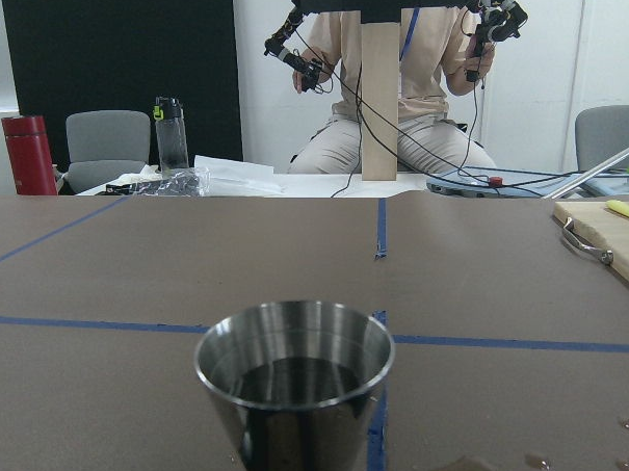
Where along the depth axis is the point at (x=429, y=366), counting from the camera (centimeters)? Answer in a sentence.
The point at (x=429, y=366) appears at a camera distance of 31 cm.

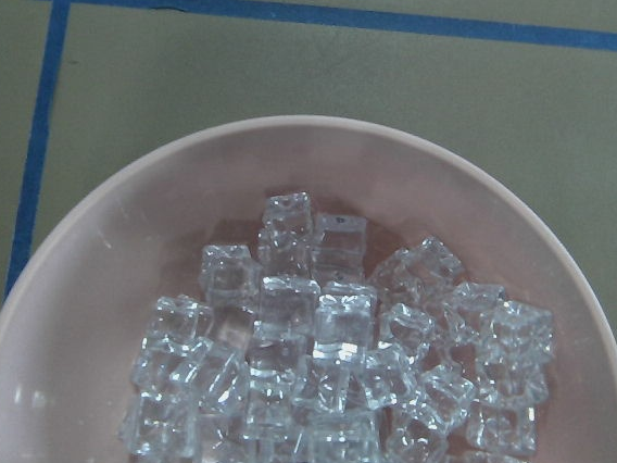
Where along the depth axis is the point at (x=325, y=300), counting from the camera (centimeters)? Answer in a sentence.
The point at (x=325, y=300) appears at a camera distance of 21 cm.

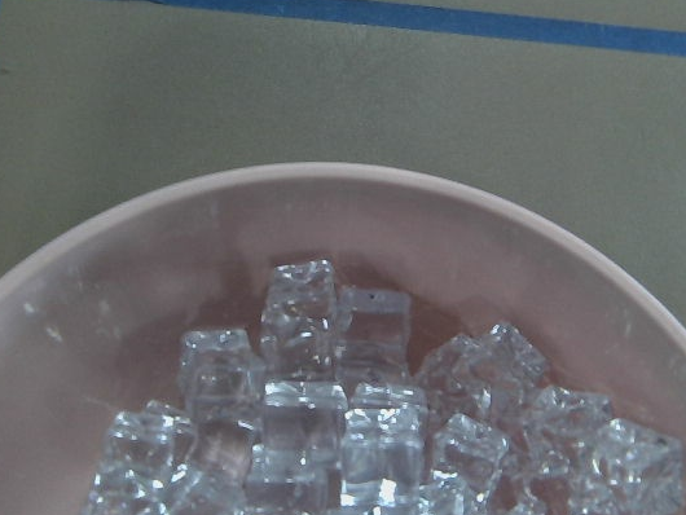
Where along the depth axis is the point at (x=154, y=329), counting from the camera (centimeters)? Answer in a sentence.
The point at (x=154, y=329) appears at a camera distance of 18 cm.

